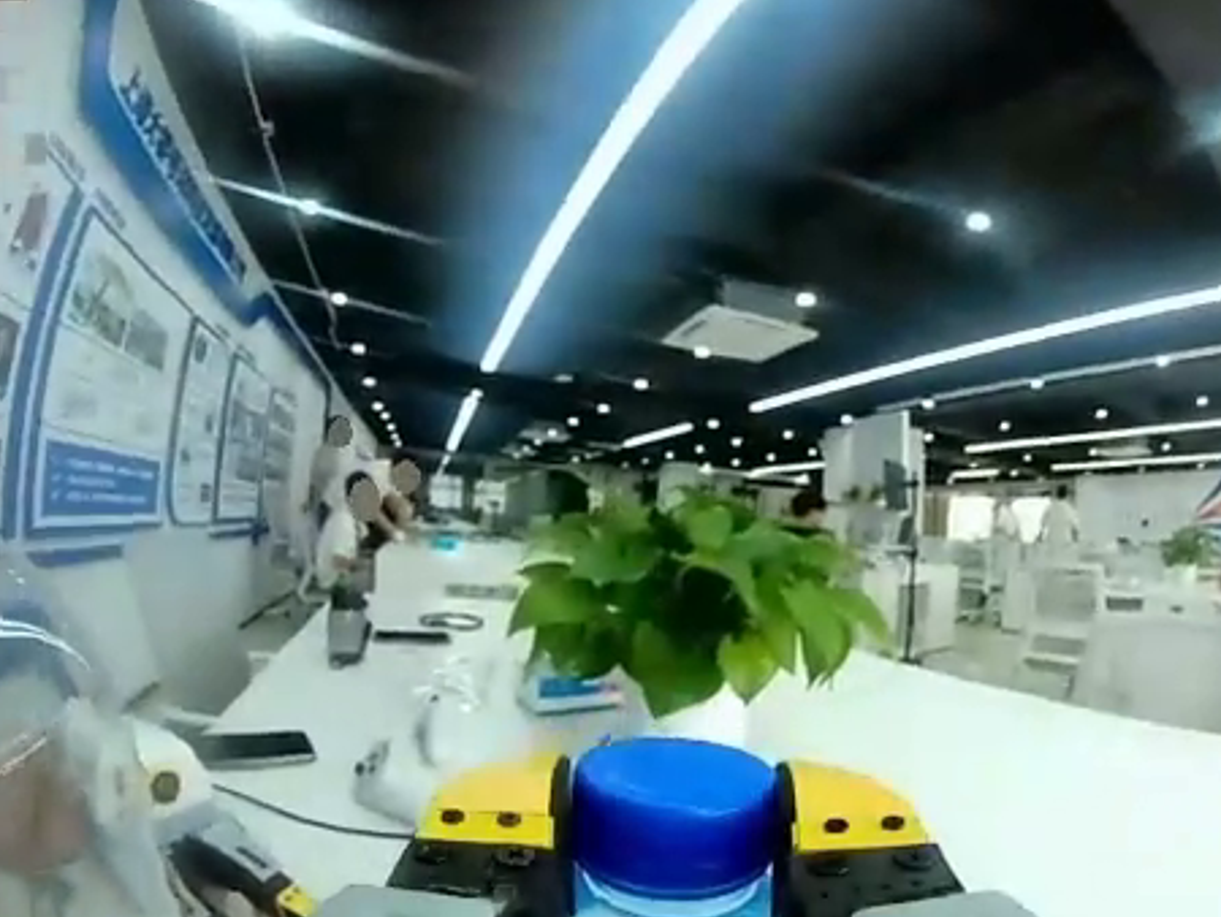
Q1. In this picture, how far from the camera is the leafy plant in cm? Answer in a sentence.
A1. The camera sees the leafy plant at a depth of 50.4 centimeters.

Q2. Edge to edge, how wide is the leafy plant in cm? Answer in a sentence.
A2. The span of the leafy plant from edge to edge is 20.2 centimeters.

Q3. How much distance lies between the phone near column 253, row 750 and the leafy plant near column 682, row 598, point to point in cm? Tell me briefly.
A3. Straight-line distance, the phone to the leafy plant: 47.9 centimeters.

